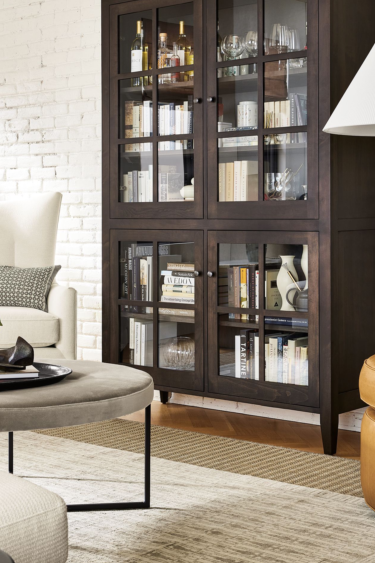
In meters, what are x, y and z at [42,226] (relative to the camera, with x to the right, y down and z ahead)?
(-0.76, -0.29, 4.60)

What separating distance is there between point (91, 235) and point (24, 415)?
279 cm

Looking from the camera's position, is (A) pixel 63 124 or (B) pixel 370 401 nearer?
(B) pixel 370 401

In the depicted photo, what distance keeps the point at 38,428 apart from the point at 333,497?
46.1 inches

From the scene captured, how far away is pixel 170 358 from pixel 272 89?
1.30m

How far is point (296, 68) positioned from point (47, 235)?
1684 mm

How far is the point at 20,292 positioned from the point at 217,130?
4.08ft

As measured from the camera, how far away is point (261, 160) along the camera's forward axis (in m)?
3.71

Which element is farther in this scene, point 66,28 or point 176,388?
point 66,28

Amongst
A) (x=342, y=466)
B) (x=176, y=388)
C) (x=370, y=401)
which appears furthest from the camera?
(x=176, y=388)

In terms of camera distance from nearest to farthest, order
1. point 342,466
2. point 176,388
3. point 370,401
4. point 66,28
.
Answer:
1. point 370,401
2. point 342,466
3. point 176,388
4. point 66,28

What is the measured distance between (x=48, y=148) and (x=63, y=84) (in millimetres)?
385

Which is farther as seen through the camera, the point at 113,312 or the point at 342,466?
the point at 113,312

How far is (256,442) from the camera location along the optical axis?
12.4 ft

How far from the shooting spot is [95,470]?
327 cm

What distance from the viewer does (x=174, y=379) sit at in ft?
13.3

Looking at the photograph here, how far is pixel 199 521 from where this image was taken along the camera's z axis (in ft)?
8.87

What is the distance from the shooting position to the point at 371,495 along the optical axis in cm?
269

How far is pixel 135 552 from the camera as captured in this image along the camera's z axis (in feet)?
8.04

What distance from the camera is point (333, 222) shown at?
3.49 m

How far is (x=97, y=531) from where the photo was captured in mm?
2622

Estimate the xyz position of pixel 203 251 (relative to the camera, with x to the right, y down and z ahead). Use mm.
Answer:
(73, -134, 3947)

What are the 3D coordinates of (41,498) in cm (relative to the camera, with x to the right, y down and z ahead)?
(-26, 38, 158)
